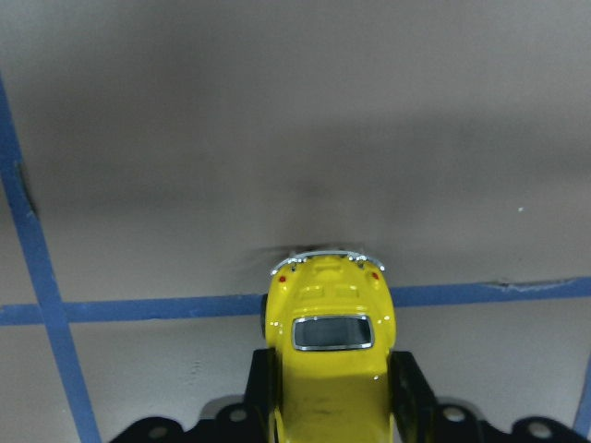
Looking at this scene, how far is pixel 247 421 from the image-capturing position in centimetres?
10.6

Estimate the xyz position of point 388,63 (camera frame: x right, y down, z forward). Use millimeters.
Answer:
(32, -57, 152)

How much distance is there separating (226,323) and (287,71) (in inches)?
4.31

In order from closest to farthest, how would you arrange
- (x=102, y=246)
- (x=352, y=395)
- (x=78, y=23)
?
(x=352, y=395) → (x=78, y=23) → (x=102, y=246)

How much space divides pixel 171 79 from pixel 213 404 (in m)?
0.15

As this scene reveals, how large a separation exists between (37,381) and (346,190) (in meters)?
0.17

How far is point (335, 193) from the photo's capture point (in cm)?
16.9

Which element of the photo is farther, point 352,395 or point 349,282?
point 349,282

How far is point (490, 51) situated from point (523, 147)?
0.04m

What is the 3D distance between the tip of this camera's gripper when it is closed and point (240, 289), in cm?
5.3

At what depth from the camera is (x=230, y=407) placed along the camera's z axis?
4.43 inches

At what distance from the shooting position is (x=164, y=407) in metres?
0.21

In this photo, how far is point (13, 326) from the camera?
18.9 centimetres

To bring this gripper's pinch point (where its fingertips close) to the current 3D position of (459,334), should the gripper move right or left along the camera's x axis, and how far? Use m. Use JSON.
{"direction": "right", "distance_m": 0.061}

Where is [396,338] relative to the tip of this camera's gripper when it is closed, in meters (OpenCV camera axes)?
(0.032, -0.005, 0.034)

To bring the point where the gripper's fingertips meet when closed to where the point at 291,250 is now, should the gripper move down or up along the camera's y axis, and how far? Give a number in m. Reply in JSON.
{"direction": "up", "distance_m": 0.046}

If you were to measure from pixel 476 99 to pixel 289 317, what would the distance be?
104mm

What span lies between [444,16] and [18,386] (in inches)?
9.49

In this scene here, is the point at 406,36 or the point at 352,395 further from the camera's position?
the point at 406,36

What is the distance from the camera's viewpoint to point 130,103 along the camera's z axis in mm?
156

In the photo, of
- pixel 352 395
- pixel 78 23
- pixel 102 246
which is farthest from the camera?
pixel 102 246

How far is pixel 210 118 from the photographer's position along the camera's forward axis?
0.16 meters

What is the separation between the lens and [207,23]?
0.482 ft

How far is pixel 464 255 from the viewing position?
0.18 metres

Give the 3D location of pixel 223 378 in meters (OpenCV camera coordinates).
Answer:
(-0.035, 0.073, 0.201)

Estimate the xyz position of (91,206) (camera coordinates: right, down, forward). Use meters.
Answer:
(-0.082, -0.007, 0.170)

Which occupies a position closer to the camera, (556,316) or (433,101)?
(433,101)
